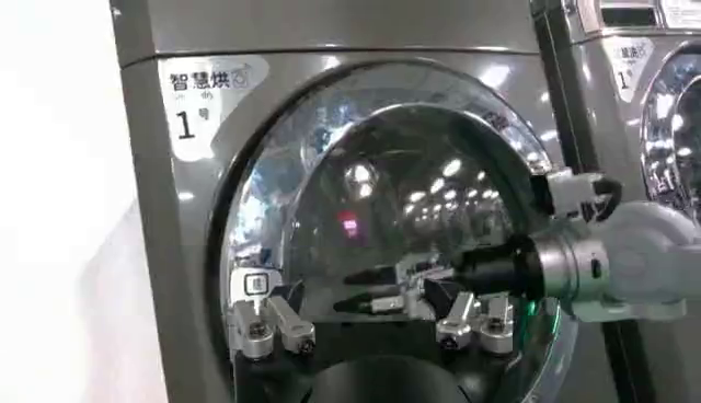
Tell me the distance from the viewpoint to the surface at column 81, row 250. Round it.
44 centimeters.
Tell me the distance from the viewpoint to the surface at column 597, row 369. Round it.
55 centimeters.
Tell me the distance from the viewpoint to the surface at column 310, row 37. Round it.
48 centimeters.
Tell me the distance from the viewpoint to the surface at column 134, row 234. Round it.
45 centimeters.
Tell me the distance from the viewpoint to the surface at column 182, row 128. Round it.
42 centimeters.
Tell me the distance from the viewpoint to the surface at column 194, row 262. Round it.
40 centimeters.
